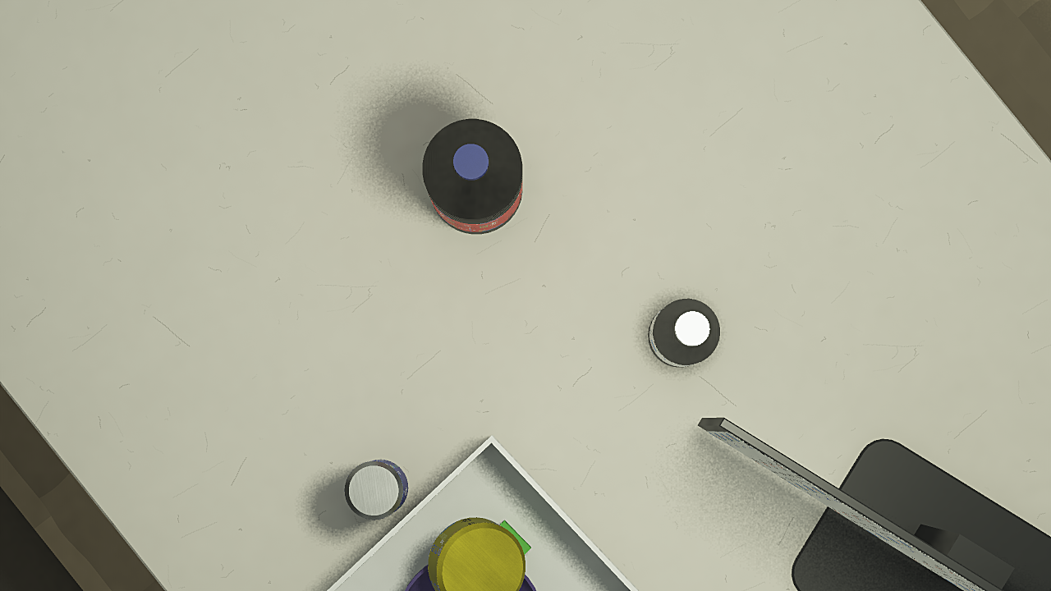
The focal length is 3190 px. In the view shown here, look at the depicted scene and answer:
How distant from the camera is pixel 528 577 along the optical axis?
300.1 cm

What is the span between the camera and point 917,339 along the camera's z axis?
3013 mm

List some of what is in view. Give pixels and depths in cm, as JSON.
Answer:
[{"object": "bottle", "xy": [684, 333], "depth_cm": 278.2}]

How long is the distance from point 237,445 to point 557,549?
0.32 m

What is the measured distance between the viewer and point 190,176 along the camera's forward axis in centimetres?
301.9

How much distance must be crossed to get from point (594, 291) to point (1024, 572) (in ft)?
1.58

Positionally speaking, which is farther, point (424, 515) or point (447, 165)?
point (424, 515)

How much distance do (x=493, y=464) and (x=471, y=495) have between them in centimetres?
3.6

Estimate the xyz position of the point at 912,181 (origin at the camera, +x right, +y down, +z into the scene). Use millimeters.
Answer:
(367, -108, 3019)

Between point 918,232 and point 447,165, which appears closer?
point 447,165

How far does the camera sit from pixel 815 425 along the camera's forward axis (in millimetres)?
3010

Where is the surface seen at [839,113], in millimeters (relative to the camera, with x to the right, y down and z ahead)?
(298, -173, 3021)

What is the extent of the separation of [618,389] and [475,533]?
227 millimetres

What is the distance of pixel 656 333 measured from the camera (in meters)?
2.87

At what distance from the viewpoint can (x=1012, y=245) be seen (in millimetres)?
3016

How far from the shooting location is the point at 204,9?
3025 millimetres

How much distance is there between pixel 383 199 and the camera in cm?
301.8
